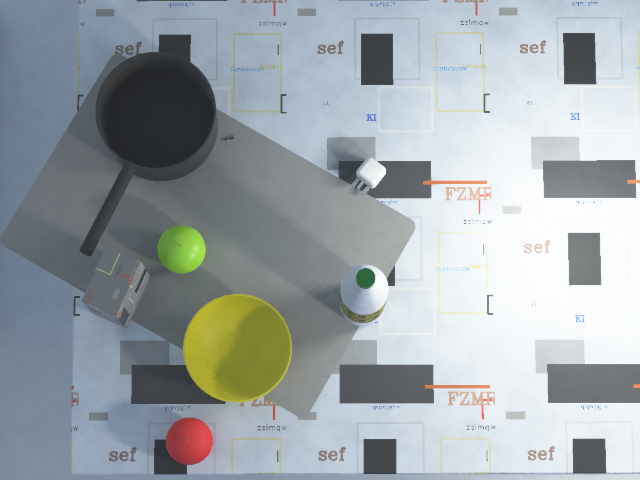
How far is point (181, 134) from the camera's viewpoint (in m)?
3.378

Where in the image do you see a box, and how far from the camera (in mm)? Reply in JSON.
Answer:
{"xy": [116, 287], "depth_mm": 3169}

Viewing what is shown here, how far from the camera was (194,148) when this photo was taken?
3374 millimetres

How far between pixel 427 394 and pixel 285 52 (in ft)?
2.084

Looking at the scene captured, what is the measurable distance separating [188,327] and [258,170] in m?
0.305

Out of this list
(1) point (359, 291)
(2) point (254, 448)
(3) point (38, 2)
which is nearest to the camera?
(1) point (359, 291)

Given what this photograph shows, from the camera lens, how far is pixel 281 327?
3.284 m

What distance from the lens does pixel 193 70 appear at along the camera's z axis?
3311mm

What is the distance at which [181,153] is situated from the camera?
3372mm

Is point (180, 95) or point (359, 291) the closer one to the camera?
point (359, 291)

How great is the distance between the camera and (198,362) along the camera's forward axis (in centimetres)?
329.3

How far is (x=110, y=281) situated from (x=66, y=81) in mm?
1154

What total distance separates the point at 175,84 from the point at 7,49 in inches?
37.83

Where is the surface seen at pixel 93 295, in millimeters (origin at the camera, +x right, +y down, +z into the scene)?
(-362, 89, 3167)

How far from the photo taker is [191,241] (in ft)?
10.764

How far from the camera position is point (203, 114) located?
3383 mm

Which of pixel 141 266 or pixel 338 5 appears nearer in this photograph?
pixel 141 266

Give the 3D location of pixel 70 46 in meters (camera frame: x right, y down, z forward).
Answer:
(-0.535, -0.415, 4.244)

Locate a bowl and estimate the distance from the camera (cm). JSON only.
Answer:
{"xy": [237, 348], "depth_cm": 331.8}
